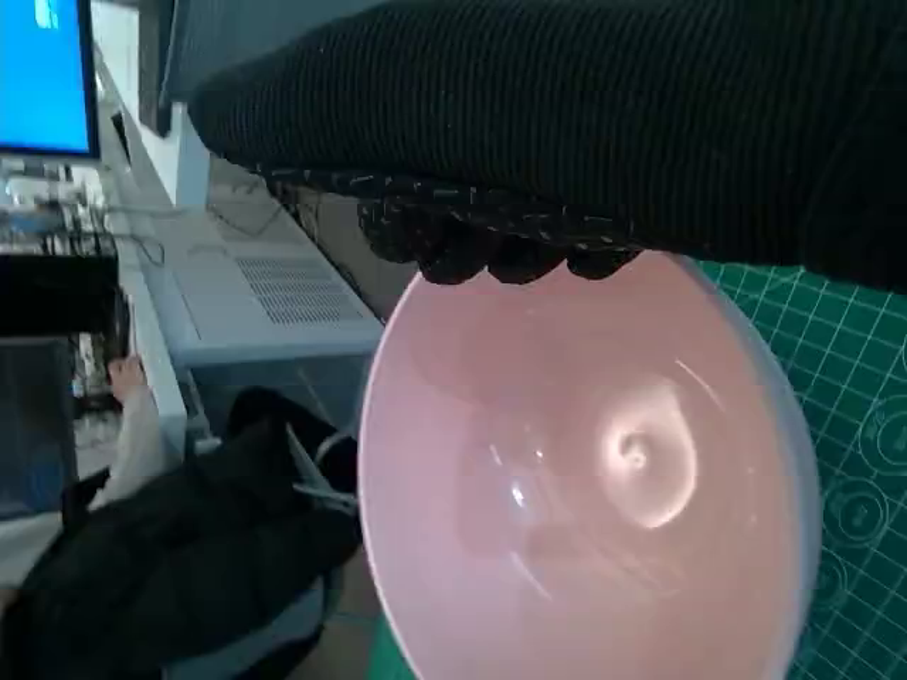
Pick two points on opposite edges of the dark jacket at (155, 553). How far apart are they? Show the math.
Real size ≈ 30.1 cm
Opposite edges: (126, 499), (207, 650)
Size in the image = √((207 − 126)² + (650 − 499)²) = 171 px
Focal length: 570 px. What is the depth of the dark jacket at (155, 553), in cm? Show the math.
Distance = focal length × real size ÷ size in the image = 570 × 30.1 ÷ 171 = 100.3 cm
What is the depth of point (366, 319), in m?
1.832
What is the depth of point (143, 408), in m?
1.171
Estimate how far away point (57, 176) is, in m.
3.159
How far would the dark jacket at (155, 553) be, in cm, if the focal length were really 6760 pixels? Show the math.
Distance = focal length × real size ÷ size in the image = 6760 × 30.1 ÷ 171 = 1189.9 cm
